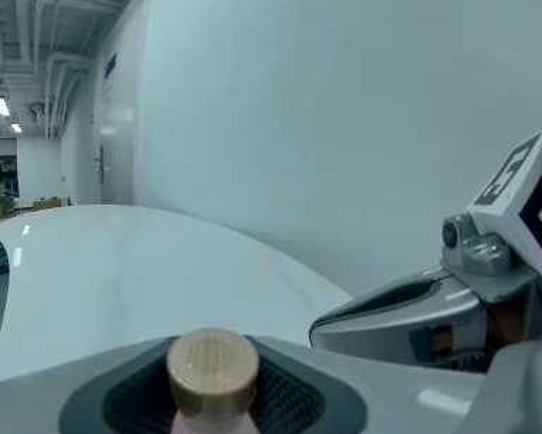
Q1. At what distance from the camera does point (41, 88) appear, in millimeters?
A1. Maybe 1640 mm.

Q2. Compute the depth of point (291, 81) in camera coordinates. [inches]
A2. I'd say 18.1 in.

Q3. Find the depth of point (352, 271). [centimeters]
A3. Roughly 42.8 cm.

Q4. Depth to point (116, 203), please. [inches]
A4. About 46.2 in.

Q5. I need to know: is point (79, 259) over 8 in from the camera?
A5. Yes

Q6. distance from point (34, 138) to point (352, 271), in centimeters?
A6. Just about 520.9 cm.

